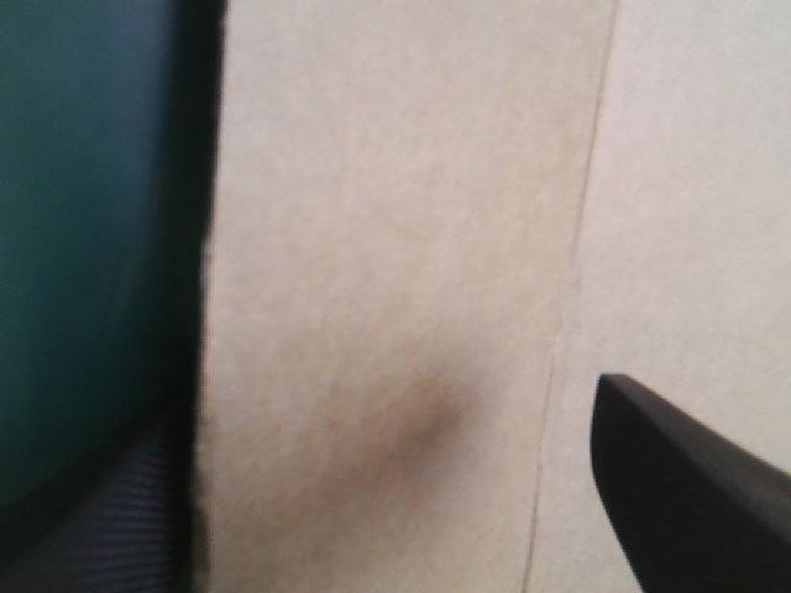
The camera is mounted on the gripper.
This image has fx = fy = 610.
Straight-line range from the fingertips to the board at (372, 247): 4 cm.
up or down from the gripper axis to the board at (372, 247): Up.
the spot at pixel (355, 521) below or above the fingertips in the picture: Below.
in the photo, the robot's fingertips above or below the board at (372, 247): Below.
